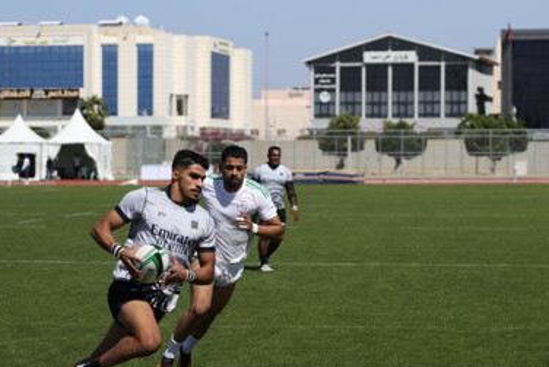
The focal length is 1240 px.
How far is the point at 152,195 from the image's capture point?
26.8 ft

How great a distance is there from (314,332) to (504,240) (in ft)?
47.0

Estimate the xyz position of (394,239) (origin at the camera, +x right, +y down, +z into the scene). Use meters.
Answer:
(2.65, 1.22, 27.37)

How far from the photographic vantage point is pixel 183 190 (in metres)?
8.09

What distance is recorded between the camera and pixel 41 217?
118 ft

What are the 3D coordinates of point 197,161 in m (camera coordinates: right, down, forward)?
(-0.50, -0.14, 8.02)

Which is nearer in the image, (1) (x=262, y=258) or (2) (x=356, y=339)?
(2) (x=356, y=339)

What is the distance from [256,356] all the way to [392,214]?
86.5 feet

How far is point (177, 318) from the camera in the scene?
14.5 metres

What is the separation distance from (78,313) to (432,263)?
325 inches

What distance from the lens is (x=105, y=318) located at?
14557 mm

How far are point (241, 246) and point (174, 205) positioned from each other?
2928 millimetres

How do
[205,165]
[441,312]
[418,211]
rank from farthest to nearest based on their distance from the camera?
1. [418,211]
2. [441,312]
3. [205,165]

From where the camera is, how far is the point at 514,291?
1723 centimetres

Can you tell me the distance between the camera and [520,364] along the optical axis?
11214 mm

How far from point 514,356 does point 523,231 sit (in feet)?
60.4

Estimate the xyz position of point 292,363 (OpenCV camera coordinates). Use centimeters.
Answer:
(17, 164, 1130)

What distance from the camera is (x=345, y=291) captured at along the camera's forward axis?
17213 millimetres

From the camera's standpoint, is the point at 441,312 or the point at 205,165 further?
the point at 441,312

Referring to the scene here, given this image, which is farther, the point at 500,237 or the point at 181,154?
the point at 500,237

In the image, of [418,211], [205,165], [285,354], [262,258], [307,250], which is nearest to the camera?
[205,165]

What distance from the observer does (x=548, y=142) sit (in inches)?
3169

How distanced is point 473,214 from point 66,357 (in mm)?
27294
